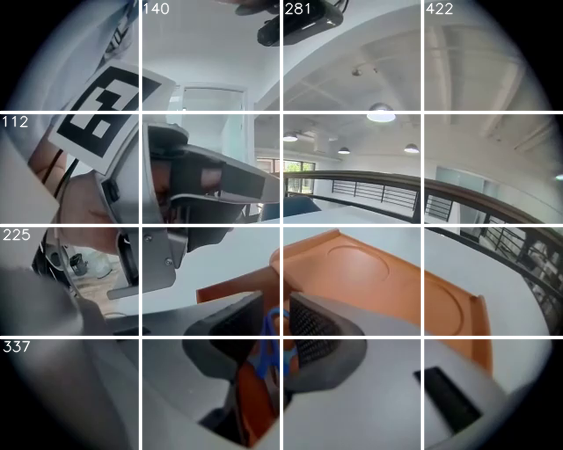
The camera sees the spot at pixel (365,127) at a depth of 4.23 m.
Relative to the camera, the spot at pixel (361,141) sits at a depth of 4.99 m.
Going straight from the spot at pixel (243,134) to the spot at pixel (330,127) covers 4.78 m.
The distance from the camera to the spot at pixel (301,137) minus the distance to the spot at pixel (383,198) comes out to -1.04 m.
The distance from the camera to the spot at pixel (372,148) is 4.78 m.
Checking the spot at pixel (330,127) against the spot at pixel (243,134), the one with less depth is the spot at pixel (243,134).
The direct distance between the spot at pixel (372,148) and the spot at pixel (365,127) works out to 1.03 m.
